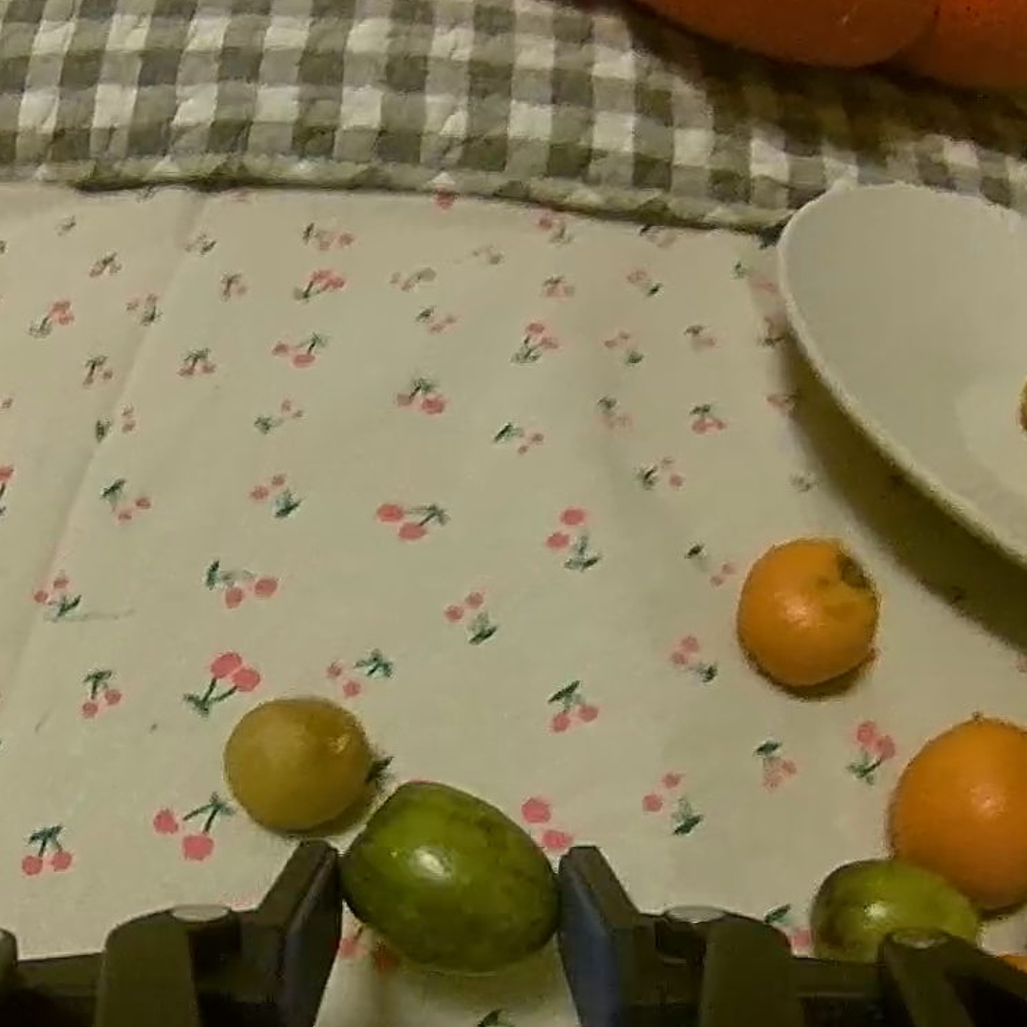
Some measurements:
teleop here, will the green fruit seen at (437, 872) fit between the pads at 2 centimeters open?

no

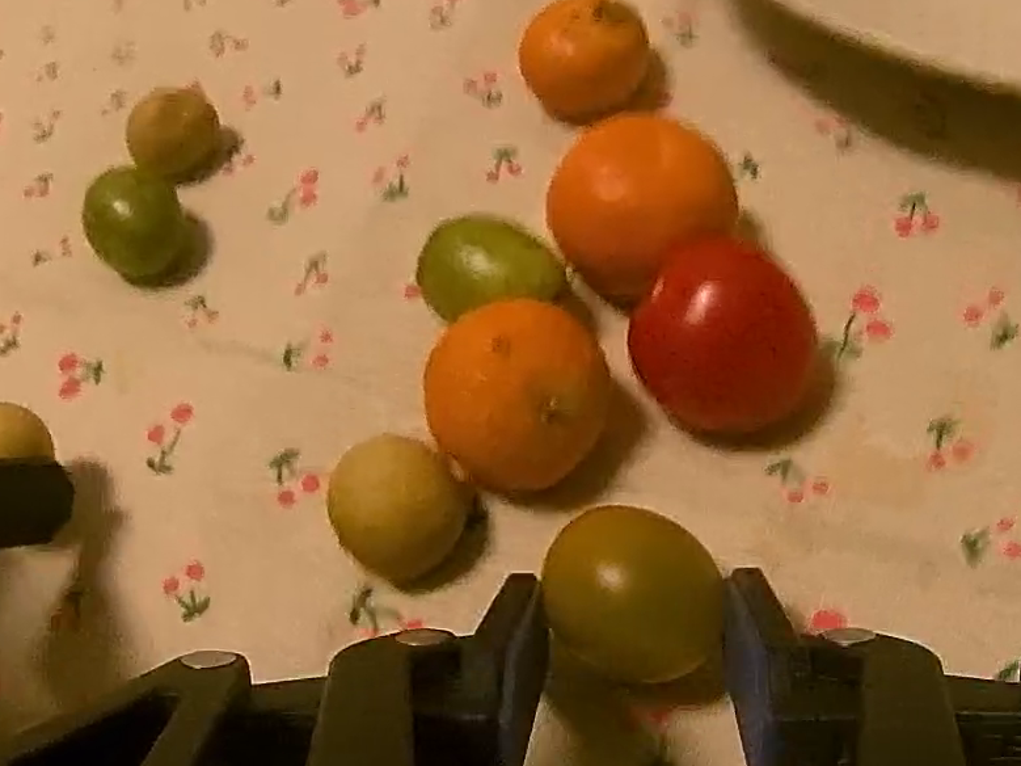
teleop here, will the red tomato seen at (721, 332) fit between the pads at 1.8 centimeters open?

no

